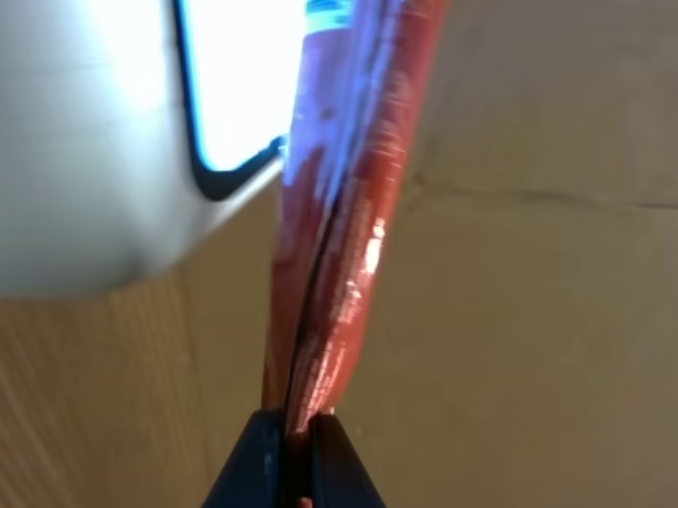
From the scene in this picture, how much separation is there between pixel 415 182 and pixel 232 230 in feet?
0.330

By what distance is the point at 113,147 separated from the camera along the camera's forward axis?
3.22 inches

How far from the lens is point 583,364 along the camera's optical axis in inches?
12.16

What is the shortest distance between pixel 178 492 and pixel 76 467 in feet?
0.417

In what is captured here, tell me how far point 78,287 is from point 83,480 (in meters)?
0.123

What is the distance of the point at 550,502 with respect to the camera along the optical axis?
1.276 ft

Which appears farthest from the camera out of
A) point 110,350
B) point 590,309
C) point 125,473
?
point 590,309

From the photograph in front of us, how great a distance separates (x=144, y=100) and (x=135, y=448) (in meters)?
0.193

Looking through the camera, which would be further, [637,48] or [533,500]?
[533,500]

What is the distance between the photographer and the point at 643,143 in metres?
0.232

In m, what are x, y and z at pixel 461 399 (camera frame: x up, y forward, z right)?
(-0.093, 0.336, 0.078)

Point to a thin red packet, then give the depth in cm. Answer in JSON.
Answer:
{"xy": [347, 206], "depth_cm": 8.7}

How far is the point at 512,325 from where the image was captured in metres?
0.297

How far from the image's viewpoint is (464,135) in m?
0.237

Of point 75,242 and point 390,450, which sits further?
point 390,450

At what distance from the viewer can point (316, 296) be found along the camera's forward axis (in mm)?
87

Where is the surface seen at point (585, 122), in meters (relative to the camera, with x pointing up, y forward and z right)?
(0.057, 0.229, 0.106)

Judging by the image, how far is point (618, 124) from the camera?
8.99 inches
